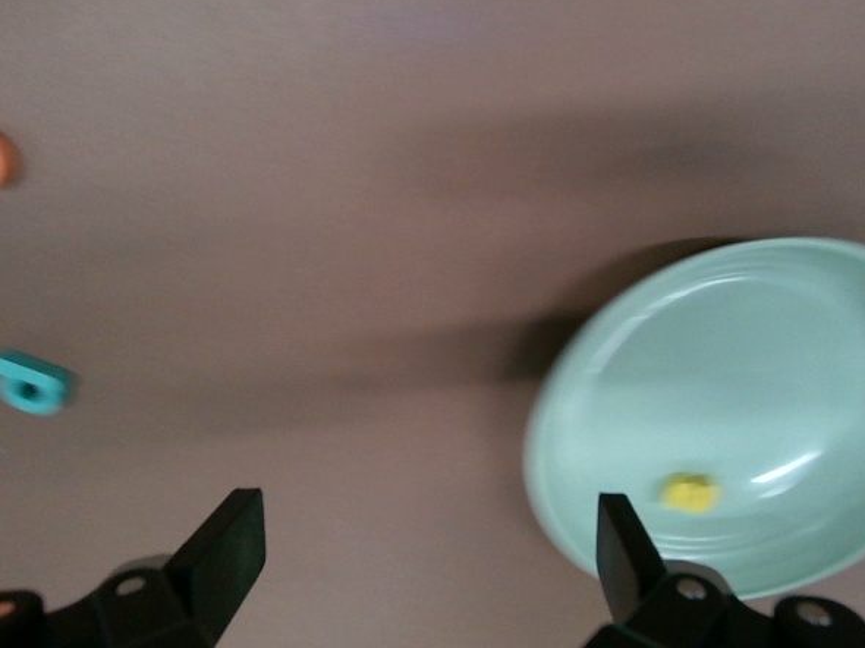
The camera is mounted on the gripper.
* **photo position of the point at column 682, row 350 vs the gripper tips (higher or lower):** higher
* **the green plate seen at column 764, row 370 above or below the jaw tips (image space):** above
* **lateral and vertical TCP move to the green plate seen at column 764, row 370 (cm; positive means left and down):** (-15.1, -1.3)
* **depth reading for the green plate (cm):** 26.9
